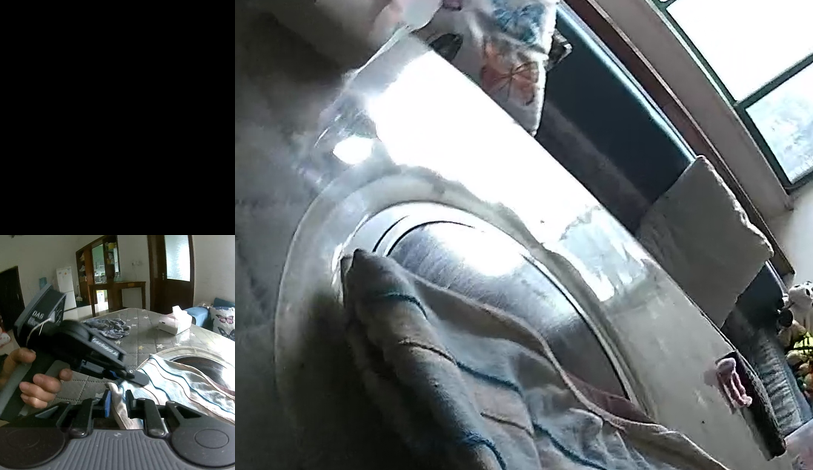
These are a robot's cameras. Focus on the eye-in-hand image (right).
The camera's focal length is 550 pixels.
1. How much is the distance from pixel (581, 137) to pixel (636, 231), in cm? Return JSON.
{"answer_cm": 44.7}
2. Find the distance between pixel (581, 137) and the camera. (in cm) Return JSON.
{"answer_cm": 200.9}
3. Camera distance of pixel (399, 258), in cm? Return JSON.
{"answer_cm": 27.8}
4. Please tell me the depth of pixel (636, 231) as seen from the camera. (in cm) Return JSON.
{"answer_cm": 218.1}
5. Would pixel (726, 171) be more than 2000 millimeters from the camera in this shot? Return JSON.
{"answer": true}
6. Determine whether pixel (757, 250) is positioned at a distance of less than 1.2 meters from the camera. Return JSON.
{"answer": false}
